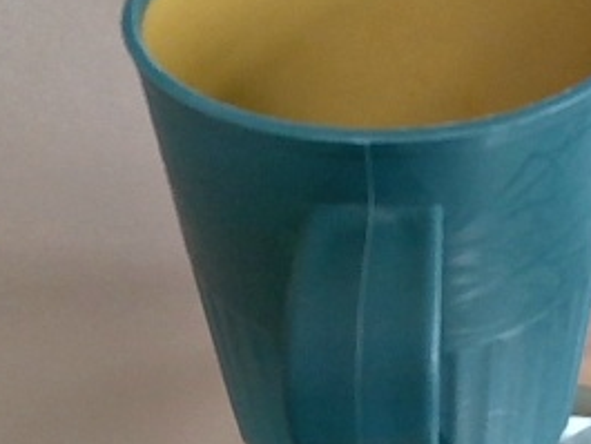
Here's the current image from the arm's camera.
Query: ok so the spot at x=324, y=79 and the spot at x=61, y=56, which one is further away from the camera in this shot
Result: The more distant is the spot at x=61, y=56.
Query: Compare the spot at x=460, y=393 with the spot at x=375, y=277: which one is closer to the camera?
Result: The spot at x=375, y=277, by the look of it.
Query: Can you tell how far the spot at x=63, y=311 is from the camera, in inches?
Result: The depth is 22.1 inches.
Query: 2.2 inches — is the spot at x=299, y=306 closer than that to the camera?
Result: No
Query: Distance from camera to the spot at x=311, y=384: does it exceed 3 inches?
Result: Yes
